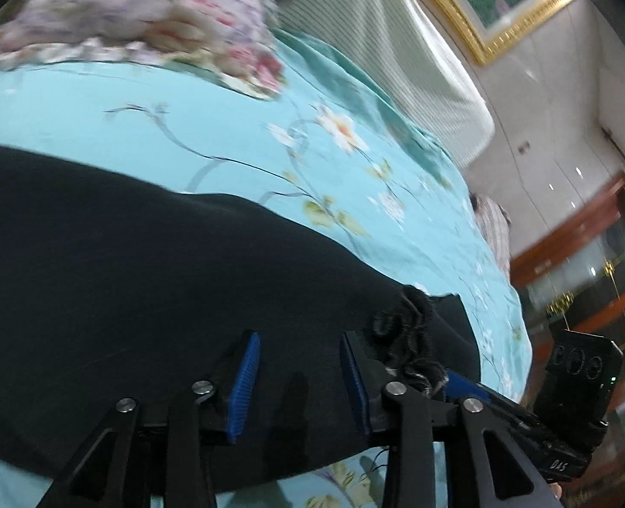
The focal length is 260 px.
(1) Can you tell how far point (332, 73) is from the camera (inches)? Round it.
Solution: 16 in
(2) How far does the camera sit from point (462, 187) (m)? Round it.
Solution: 0.78 m
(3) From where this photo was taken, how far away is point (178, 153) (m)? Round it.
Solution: 0.17 m
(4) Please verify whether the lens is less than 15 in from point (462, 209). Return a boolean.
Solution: False
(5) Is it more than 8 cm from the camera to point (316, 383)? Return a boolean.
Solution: True
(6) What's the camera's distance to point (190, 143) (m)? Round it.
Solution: 0.18 m
